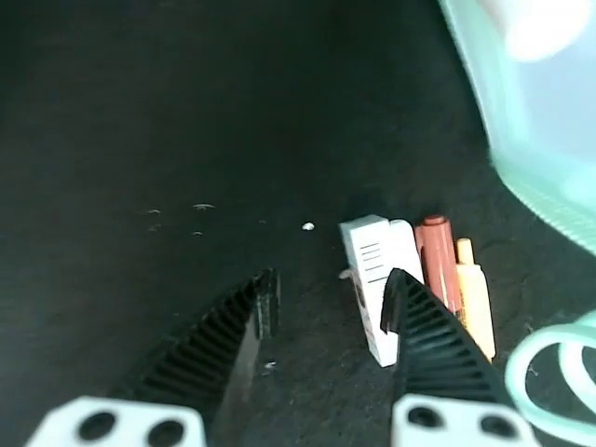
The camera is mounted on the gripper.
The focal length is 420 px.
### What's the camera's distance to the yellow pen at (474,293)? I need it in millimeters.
It's about 200 millimeters away.

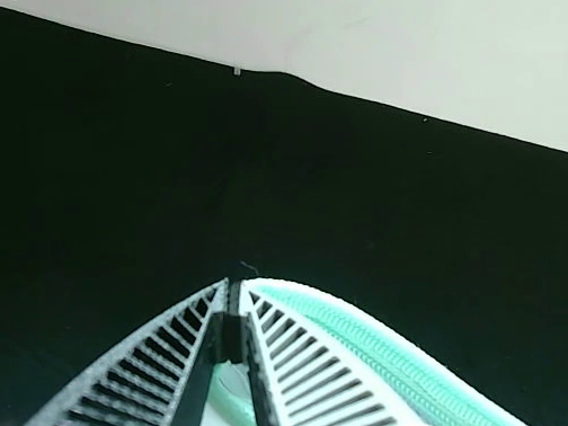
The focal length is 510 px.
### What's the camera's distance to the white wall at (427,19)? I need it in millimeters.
It's about 270 millimeters away.

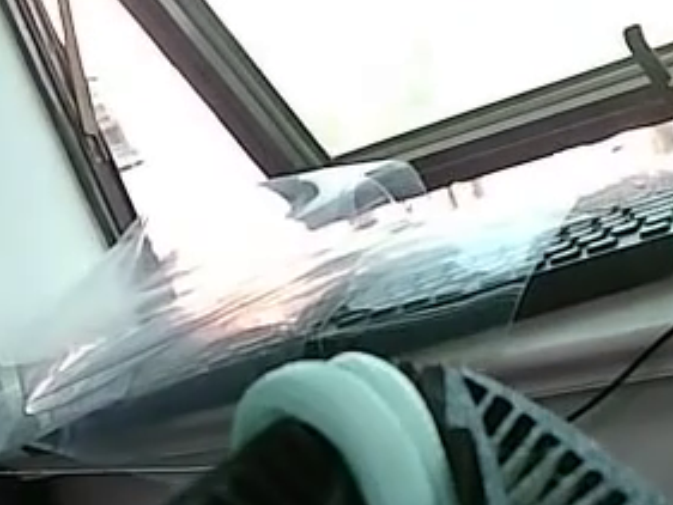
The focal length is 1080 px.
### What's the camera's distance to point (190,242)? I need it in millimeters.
It's about 861 millimeters away.

